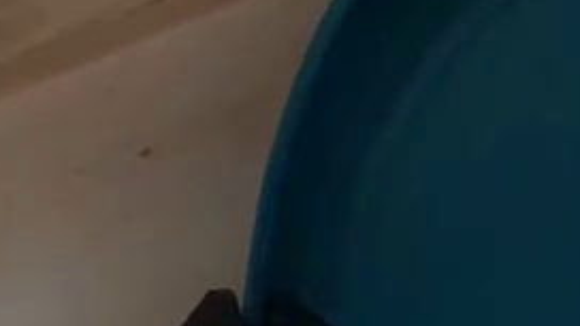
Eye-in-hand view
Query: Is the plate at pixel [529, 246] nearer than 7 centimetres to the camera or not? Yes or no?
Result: no
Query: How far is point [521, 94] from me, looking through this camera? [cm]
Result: Its depth is about 12.7 centimetres.
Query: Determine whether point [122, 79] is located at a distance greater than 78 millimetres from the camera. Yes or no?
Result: yes
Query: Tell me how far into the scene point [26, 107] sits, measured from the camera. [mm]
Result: Roughly 115 millimetres.
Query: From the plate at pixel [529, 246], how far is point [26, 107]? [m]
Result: Estimated: 0.092 metres.
